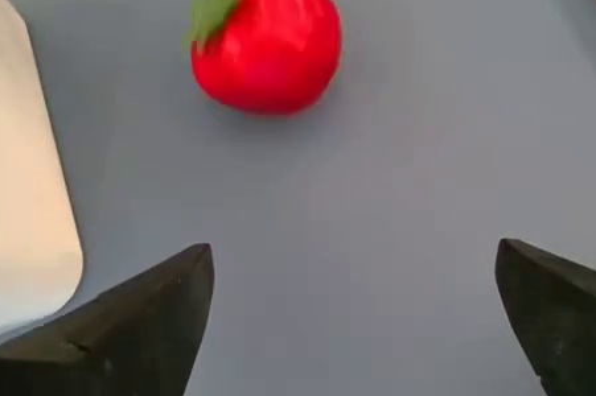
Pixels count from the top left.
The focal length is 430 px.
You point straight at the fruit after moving 1.0 in to the left and 2.1 in up.
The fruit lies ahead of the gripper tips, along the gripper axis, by 3.3 in.
